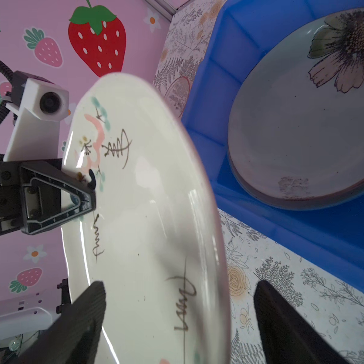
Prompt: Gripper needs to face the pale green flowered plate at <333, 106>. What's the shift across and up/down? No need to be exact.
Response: right: 162 mm, then up: 53 mm

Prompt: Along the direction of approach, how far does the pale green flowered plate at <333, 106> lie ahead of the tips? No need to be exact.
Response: 156 mm

